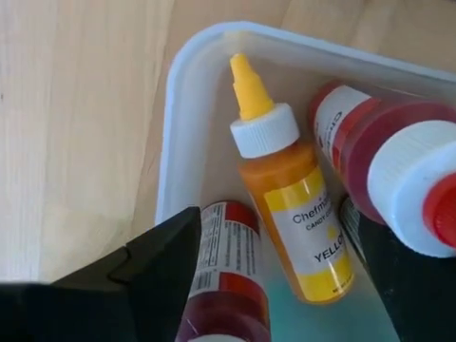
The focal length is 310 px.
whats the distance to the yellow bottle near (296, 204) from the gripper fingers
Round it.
2 centimetres in a straight line.
